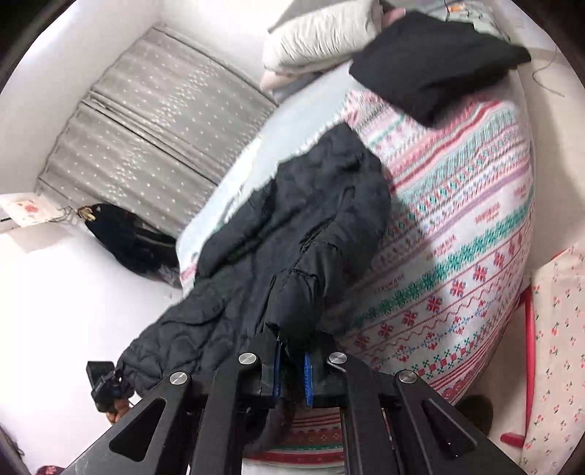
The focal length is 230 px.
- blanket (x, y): x=475, y=219
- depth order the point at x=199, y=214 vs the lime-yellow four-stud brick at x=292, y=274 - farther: Can't see any lime-yellow four-stud brick
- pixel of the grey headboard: x=146, y=128
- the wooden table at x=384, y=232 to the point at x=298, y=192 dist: Can't see any wooden table
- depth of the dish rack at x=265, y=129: Not in frame
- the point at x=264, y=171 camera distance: 83.8 cm
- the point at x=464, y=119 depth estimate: 22.7 cm
